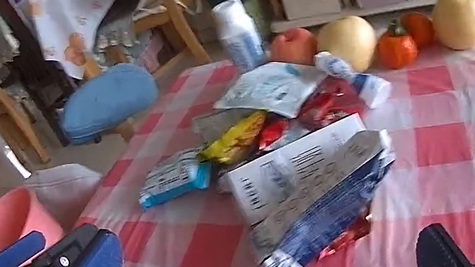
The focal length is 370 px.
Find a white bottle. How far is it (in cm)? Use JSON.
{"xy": [238, 33], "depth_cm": 48.4}
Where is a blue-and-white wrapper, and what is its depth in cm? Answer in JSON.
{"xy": [174, 180], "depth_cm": 39.5}
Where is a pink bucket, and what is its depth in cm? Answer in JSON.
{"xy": [5, 225], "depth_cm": 48.5}
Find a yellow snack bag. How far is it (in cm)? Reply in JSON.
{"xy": [235, 136], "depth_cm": 37.4}
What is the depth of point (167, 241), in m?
0.369
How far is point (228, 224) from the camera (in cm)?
36.0
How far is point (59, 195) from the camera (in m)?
0.557
